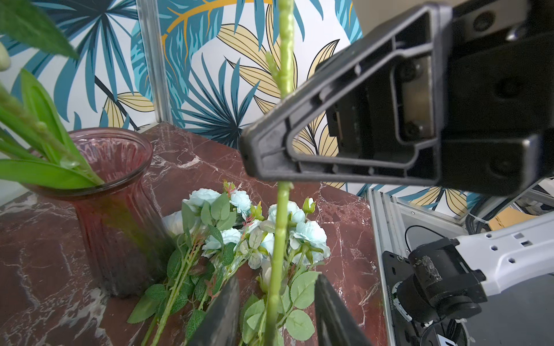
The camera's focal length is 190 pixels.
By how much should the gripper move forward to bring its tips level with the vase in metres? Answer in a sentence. For the fingertips to be even with the vase, the arm must advance 0.121 metres.
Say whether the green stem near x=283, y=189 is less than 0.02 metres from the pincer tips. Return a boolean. false
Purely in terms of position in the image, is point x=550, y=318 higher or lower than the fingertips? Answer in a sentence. Point x=550, y=318 is lower in the image.
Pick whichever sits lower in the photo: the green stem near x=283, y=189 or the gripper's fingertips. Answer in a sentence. In the photo, the gripper's fingertips appear lower than the green stem near x=283, y=189.
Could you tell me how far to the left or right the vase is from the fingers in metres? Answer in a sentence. Seen from the wrist camera, the vase is offset from the fingertips by 0.190 metres left.
